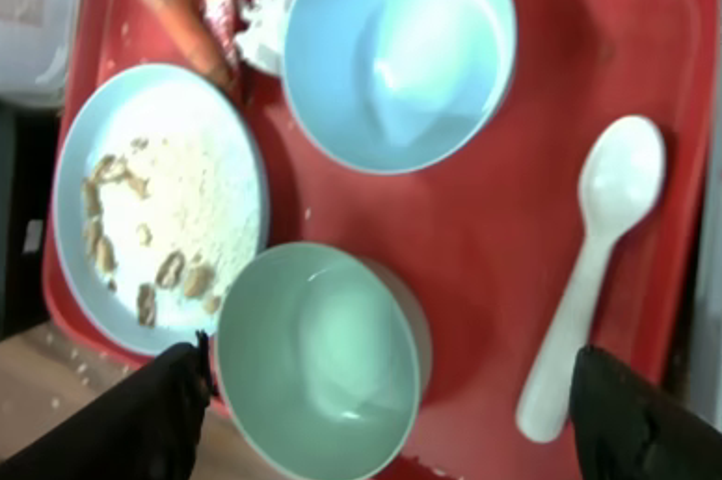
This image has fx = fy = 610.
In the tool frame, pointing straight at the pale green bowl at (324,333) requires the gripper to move down.
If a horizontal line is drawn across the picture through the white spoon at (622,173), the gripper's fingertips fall below it.
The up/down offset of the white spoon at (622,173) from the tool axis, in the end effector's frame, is 1.9 inches down.
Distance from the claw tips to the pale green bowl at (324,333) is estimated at 10.2 inches.
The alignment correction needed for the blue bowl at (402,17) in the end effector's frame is 0.3 inches right and 0.1 inches up.
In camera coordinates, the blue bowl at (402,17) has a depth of 12.7 inches.
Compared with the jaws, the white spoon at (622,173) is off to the right.
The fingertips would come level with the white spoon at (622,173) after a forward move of 6.5 inches.
